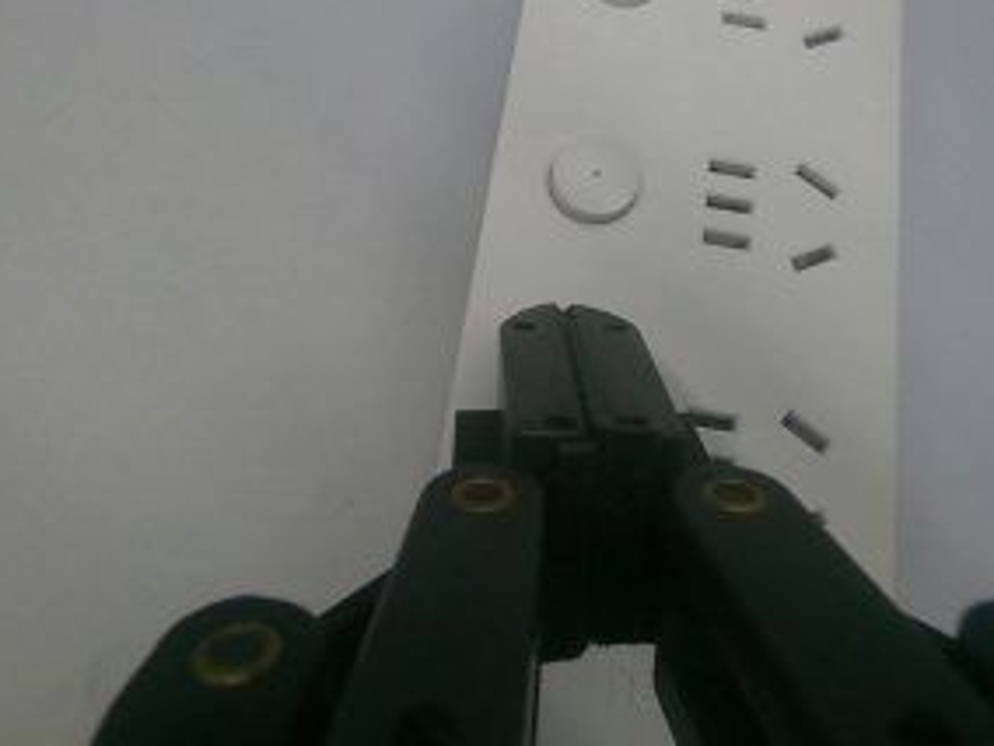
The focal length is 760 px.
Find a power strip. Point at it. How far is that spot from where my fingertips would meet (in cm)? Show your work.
Where the fingertips would meet: pixel (538, 369), depth ≈ 11.2 cm
Power strip: pixel (694, 208), depth ≈ 12.0 cm
Forward = object depth − fingertip depth = 12.0 − 11.2 = 0.8 cm
Right of the fingertips ≈ 2.5 cm
Down from the fingertips ≈ -2.5 cm
Total distance = √(forward² + right² + down²) = √(0.8² + 2.5² + (-2.5)²) = 3.6 cm
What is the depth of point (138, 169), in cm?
15.2
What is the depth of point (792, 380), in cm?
11.2
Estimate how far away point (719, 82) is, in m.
0.13
